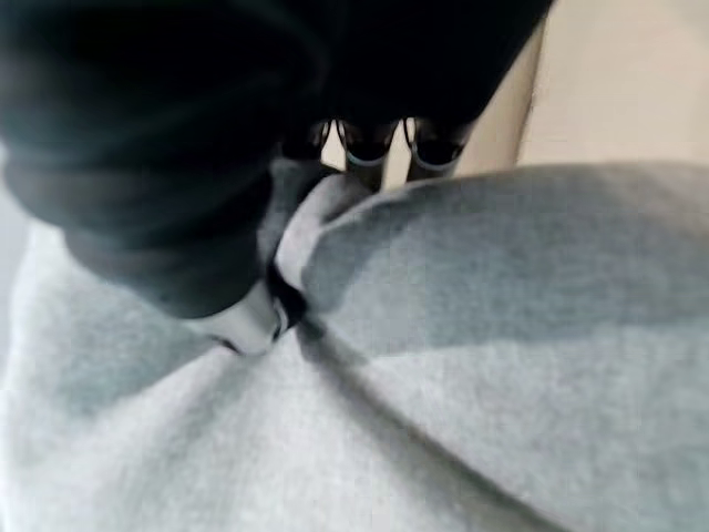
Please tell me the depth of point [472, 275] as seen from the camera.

0.084m

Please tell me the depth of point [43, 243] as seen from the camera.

0.104m

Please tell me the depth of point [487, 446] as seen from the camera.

0.077m

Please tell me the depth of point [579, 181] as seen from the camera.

0.079m

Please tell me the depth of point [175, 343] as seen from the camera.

0.100m

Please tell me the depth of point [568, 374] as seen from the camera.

0.074m

